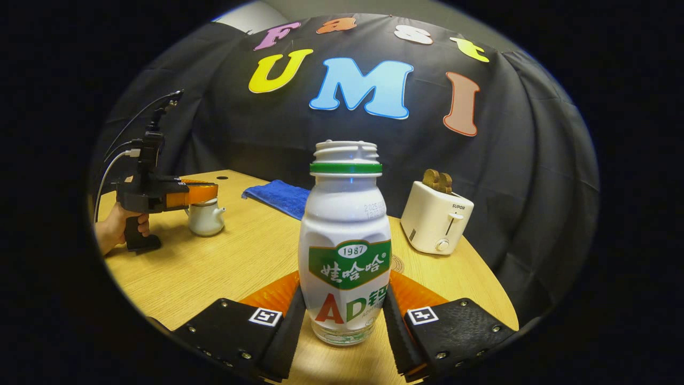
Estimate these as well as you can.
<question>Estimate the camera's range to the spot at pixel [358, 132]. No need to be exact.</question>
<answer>0.53 meters or so.</answer>
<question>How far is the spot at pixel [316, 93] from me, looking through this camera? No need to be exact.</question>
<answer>The depth is 0.51 meters.</answer>
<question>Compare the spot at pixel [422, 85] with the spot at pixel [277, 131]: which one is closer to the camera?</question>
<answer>Looks like the spot at pixel [422, 85].</answer>
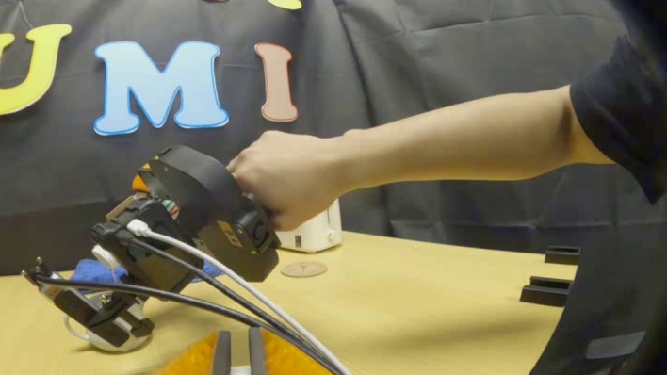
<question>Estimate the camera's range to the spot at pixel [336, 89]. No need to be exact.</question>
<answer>1.11 meters or so.</answer>
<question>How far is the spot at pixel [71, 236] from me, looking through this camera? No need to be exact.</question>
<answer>The depth is 0.53 meters.</answer>
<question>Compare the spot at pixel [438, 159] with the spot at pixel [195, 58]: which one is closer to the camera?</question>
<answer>Looks like the spot at pixel [438, 159].</answer>
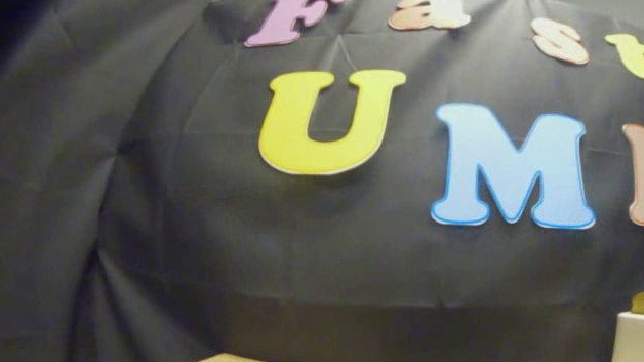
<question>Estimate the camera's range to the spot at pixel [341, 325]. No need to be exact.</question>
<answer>0.63 meters or so.</answer>
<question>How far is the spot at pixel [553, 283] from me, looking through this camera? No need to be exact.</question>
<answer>The depth is 0.54 meters.</answer>
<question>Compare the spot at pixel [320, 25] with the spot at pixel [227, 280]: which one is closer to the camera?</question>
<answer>Looks like the spot at pixel [227, 280].</answer>
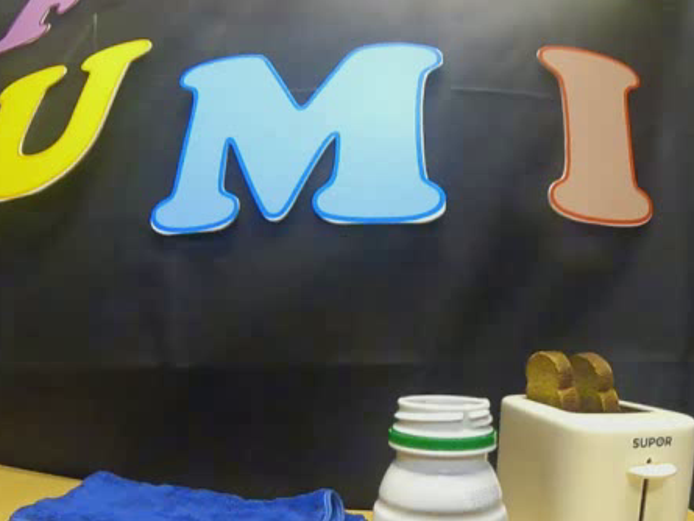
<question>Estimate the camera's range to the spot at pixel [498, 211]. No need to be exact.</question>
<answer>0.56 meters or so.</answer>
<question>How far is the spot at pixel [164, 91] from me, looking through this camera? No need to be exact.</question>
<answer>The depth is 0.64 meters.</answer>
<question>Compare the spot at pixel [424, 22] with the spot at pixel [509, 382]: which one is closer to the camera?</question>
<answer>Looks like the spot at pixel [509, 382].</answer>
